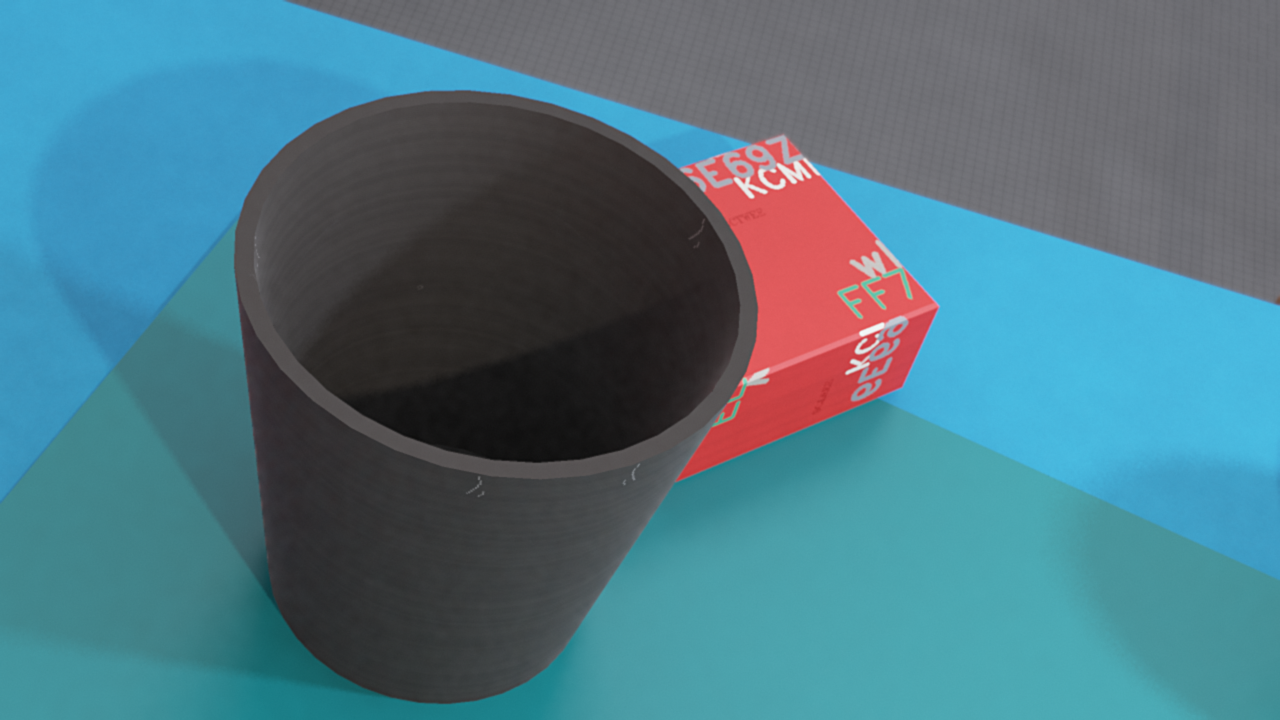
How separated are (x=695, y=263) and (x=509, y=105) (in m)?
0.041

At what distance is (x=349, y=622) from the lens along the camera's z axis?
1.212ft

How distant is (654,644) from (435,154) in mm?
98

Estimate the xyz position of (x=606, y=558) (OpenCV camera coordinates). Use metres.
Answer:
(-0.005, 0.032, 0.360)

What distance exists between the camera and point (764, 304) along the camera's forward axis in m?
0.432

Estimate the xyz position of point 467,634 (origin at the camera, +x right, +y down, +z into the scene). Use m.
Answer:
(-0.028, 0.045, 0.365)

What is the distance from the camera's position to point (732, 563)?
0.422 metres

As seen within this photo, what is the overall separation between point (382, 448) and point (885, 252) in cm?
15.8

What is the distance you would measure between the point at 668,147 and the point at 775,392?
0.090 m

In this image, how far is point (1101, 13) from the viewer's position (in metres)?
1.888

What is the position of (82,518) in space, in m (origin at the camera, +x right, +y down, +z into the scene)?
(-0.099, 0.028, 0.397)

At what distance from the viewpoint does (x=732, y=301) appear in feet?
1.175

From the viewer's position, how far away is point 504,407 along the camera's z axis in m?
0.413

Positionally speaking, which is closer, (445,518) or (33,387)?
(445,518)

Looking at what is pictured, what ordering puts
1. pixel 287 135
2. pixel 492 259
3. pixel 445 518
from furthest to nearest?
pixel 287 135 > pixel 492 259 > pixel 445 518

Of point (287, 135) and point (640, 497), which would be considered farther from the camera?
point (287, 135)

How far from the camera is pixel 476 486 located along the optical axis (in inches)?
12.74

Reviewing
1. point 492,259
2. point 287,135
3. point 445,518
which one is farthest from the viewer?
point 287,135

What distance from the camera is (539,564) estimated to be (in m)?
0.347

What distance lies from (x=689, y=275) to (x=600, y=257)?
21 millimetres

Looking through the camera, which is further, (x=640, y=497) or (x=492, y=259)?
(x=492, y=259)

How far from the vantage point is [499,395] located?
41.2 centimetres
